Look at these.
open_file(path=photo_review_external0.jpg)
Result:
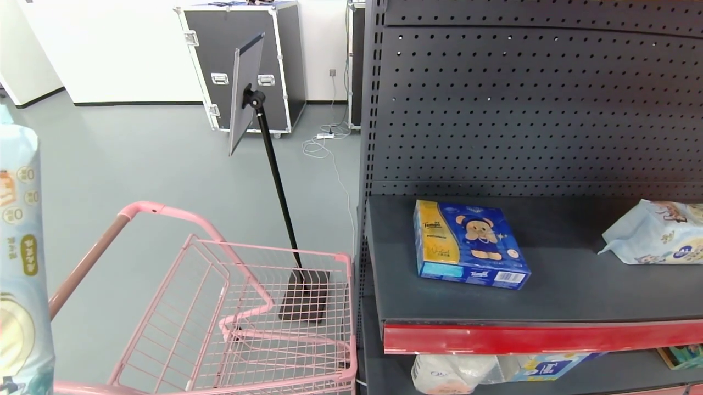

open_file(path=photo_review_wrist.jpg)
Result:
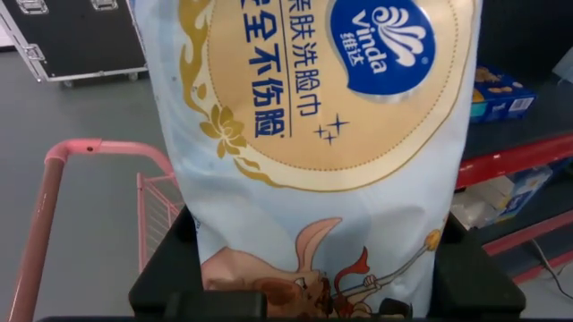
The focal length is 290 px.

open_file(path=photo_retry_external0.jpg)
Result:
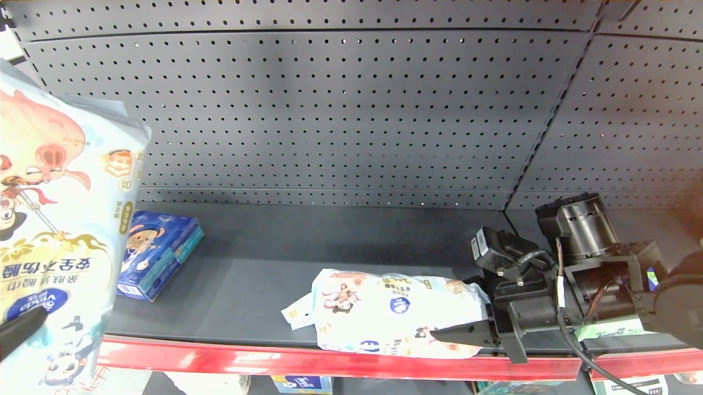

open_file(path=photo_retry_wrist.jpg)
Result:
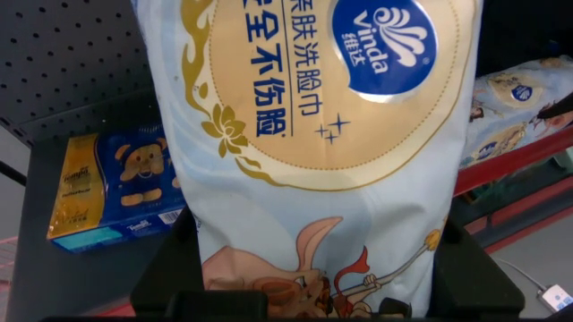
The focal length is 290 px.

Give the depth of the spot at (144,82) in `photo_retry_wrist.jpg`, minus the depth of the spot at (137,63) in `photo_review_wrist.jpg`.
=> -1.76 m
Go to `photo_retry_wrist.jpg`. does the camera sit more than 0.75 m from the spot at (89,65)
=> no
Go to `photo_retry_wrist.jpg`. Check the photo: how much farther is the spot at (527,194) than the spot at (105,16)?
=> about 0.46 m
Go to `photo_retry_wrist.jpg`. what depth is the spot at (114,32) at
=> about 0.40 m
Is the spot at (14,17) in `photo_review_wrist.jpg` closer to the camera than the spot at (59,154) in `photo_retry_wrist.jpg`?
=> no
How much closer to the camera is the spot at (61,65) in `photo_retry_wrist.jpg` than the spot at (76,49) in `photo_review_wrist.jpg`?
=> 1.60 m
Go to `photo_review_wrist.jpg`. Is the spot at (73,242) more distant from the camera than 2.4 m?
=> no
